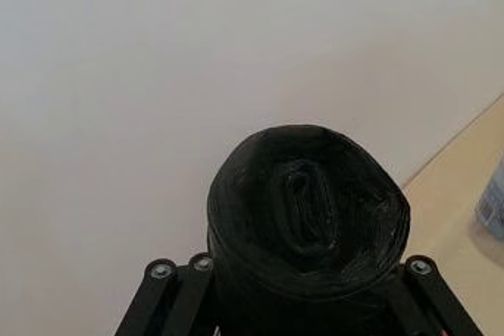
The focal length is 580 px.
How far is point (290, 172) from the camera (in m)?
0.137
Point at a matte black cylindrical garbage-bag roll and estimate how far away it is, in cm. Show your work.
Pixel: (307, 216)
Opposite edges: (308, 126), (308, 335)
Apparent size = 335 - 126 = 209 px
Physical size: about 4.9 cm
Depth = focal length * physical size / apparent size = 580 * 4.9 / 209 = 13.6 cm
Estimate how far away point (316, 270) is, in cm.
12.7
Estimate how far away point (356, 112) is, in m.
0.452
